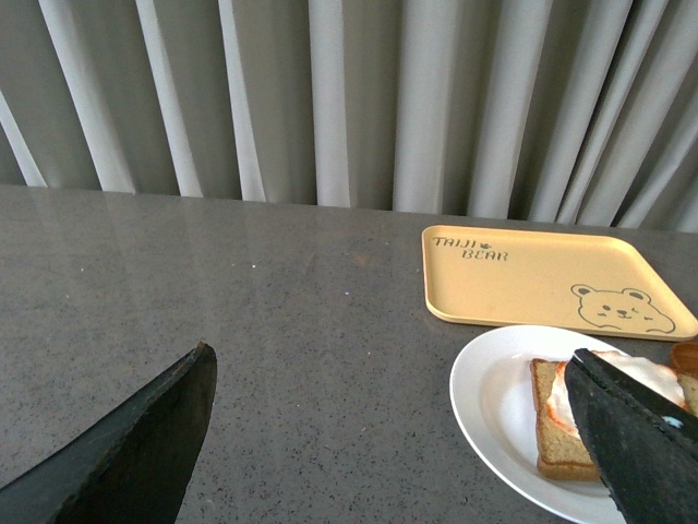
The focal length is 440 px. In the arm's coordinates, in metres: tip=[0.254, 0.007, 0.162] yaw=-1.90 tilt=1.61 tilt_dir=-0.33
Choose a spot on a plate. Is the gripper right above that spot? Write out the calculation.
Plate: at (491, 377)
Spot straight below the gripper: below the image
Error right in the image ≈ 0.130 m
Error up in the image ≈ 0.228 m
Image right, in the arm's axes = (cos(yaw), sin(yaw)) = (cos(-1.90), sin(-1.90)) = (-0.323, -0.946)
Image up, in the arm's axes = (-sin(yaw), cos(yaw)) = (0.946, -0.323)
Move = error right · image right + error up · image up = 0.130 · (-0.323, -0.946) + 0.228 · (0.946, -0.323) = (0.174, -0.197) m
Target = tip + move = (0.254, 0.007) + (0.174, -0.197) = (0.428, -0.190) m
Distance to move = √(0.174² + (-0.197)²) = 0.263 m
Lined up (within 0.02 m)? 0.263 ≥ 0.02, so no
